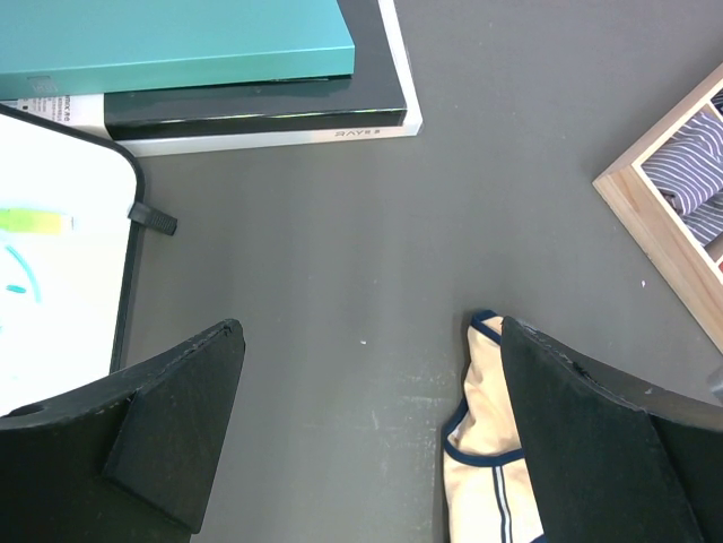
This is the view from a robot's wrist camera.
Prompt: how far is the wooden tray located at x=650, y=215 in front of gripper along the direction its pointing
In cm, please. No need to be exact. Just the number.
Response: 21

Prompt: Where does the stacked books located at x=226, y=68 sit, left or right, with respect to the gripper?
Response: left

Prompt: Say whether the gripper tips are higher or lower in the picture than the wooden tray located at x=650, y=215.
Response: lower

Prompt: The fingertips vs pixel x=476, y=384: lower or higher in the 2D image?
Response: higher

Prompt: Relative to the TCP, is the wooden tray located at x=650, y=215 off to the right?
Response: yes

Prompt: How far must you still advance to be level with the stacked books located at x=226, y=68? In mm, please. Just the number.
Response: 224

